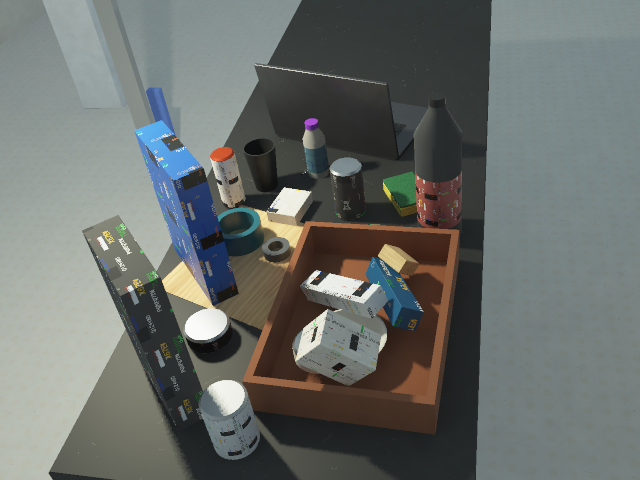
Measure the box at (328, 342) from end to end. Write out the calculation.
Actual size ≈ 12.4 cm
Endpoints: (303, 331), (375, 364)
Apparent size = √((375 - 303)² + (364 - 331)²) = 79 px
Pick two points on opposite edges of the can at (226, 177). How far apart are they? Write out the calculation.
Actual size ≈ 5.2 cm
Endpoints: (216, 180), (239, 174)
Apparent size = √((239 - 216)² + (180 - 174)²) = 24 px
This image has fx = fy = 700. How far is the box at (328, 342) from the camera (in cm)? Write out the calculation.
Depth = focal length × actual size / apparent size = 700 × 12.4 / 79 = 109.9 cm
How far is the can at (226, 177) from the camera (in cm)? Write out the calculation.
Depth = focal length × actual size / apparent size = 700 × 5.2 / 24 = 151.7 cm
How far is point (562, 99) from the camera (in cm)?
349.4
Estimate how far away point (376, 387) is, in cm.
114.2
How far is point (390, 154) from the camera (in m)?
1.631
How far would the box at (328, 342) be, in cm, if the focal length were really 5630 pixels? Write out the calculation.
Depth = focal length × actual size / apparent size = 5630 × 12.4 / 79 = 883.7 cm
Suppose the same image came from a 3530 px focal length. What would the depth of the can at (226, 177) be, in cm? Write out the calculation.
Depth = focal length × actual size / apparent size = 3530 × 5.2 / 24 = 764.8 cm
